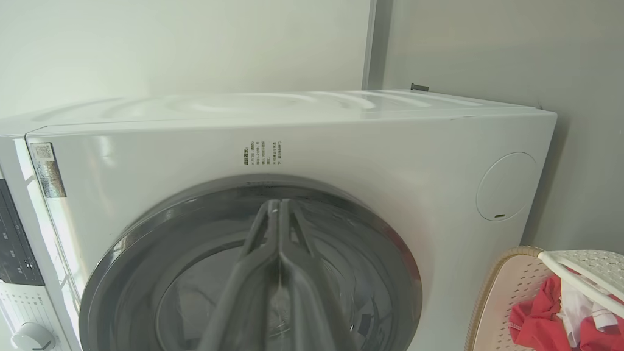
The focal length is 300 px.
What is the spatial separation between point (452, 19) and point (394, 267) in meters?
0.570

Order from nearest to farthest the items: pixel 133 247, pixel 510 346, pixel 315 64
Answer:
pixel 133 247, pixel 510 346, pixel 315 64

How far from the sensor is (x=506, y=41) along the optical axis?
0.557 metres

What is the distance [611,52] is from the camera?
392mm

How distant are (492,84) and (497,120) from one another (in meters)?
0.214

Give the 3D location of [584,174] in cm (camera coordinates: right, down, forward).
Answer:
(37.5, -0.1, 42.5)

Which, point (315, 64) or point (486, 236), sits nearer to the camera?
point (486, 236)

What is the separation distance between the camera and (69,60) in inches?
29.95

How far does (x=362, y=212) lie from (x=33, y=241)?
43.5cm

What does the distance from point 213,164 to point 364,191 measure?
0.197 meters

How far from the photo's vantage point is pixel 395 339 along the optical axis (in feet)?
1.480

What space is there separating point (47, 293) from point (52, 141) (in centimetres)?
25.4

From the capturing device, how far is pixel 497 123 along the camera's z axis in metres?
0.418

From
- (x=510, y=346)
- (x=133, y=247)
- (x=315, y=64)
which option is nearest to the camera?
(x=133, y=247)

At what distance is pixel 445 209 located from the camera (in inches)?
17.29

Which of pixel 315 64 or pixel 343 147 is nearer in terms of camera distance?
pixel 343 147

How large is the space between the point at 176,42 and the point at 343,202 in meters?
0.711

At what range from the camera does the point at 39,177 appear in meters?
0.318

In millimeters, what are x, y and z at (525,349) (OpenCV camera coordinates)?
(322, 261, 439)

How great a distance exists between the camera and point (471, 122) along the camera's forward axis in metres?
0.409

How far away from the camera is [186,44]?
82.1 cm

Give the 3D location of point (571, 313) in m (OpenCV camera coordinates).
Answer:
(0.312, 0.165, 0.355)
